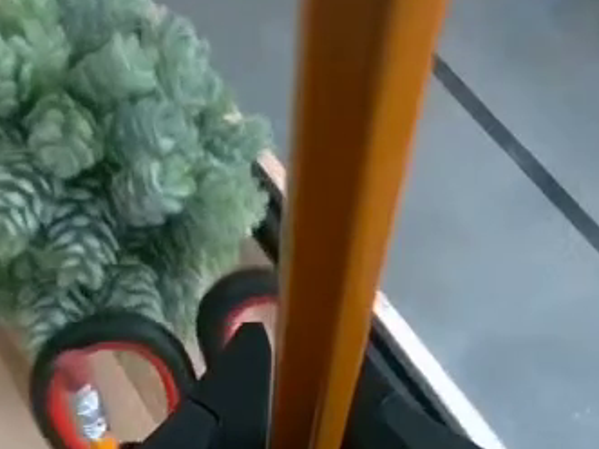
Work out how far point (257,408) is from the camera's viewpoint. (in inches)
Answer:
Its depth is about 2.8 in.
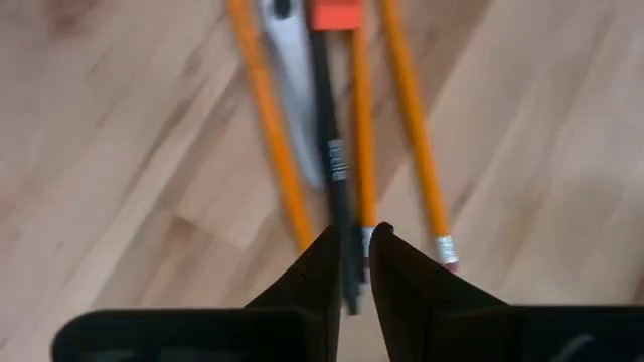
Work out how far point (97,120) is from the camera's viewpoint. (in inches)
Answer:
Its depth is about 5.0 in.
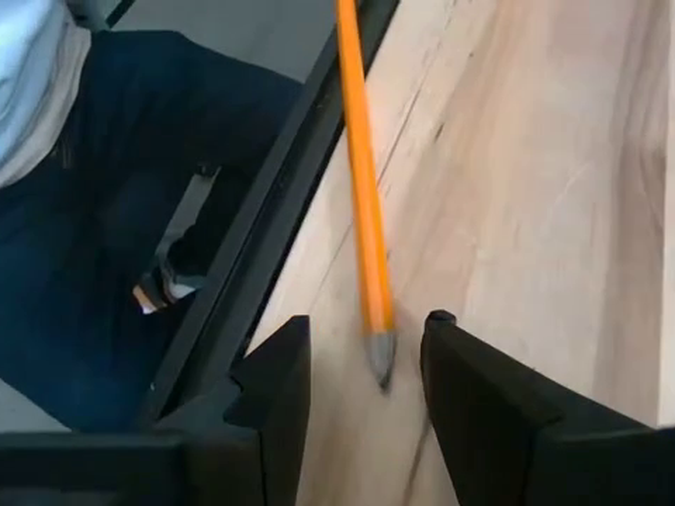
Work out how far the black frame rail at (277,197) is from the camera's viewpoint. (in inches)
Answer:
Its depth is about 5.7 in.
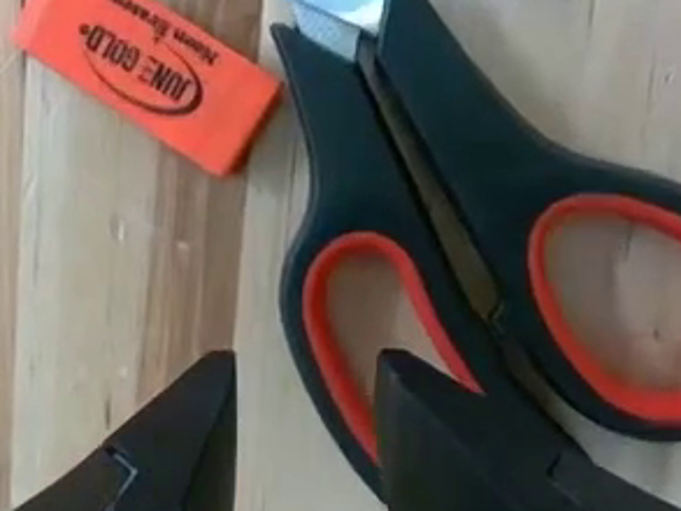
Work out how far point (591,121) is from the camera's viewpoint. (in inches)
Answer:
Its depth is about 5.2 in.
